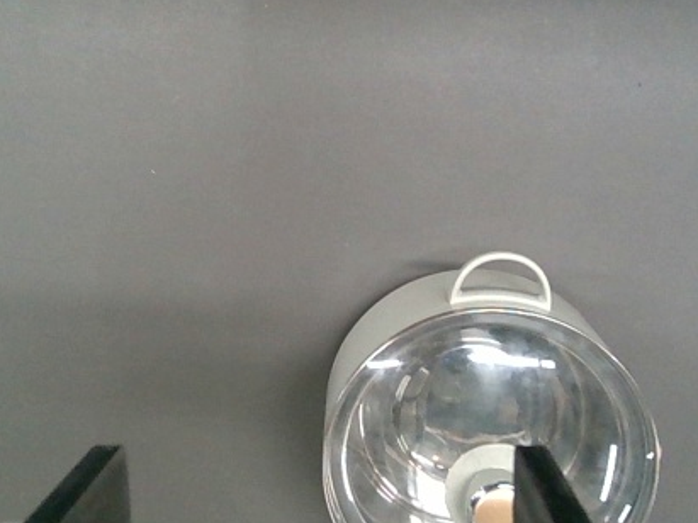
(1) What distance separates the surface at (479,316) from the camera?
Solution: Around 46.7 cm.
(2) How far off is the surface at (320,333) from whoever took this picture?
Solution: Looks like 59.6 cm.
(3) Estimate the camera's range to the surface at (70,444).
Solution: 62.2 cm.
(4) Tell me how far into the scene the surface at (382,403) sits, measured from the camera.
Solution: I'd say 56.7 cm.
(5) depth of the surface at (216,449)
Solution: Approximately 62.0 cm.
